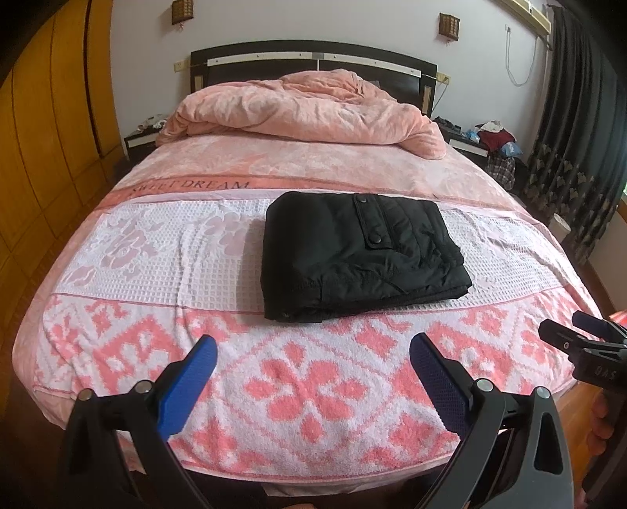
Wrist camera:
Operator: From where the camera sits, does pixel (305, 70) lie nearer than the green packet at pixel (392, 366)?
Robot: I'd need a view that shows the green packet, and this one doesn't.
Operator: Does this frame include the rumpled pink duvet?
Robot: Yes.
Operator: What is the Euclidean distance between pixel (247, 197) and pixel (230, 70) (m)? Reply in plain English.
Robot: Somewhere around 1.529 meters.
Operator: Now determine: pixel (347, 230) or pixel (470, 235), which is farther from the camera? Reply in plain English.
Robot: That's pixel (470, 235).
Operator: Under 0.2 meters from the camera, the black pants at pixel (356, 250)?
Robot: No.
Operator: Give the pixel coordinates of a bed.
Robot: (117, 352)
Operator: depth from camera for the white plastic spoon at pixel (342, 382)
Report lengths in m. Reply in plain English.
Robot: I don't see a white plastic spoon.
